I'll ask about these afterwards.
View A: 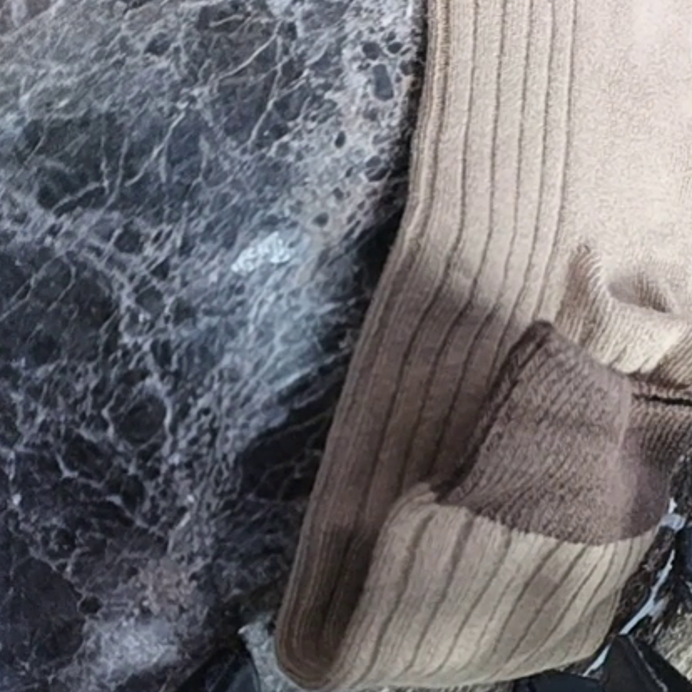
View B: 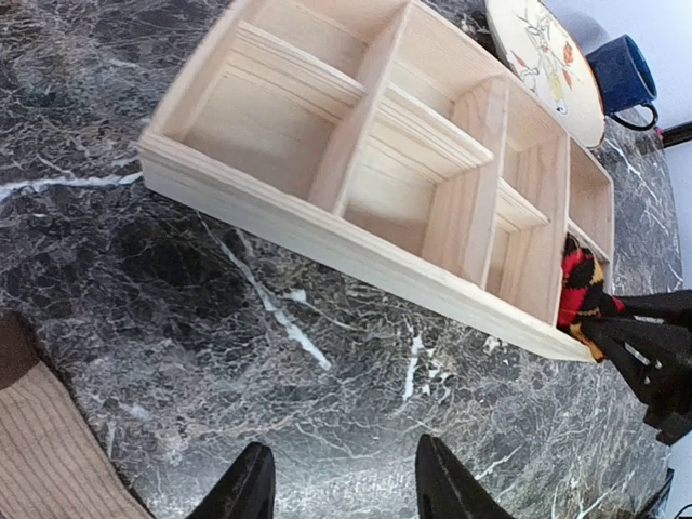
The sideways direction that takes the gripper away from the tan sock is right.
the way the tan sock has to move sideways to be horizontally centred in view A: left.
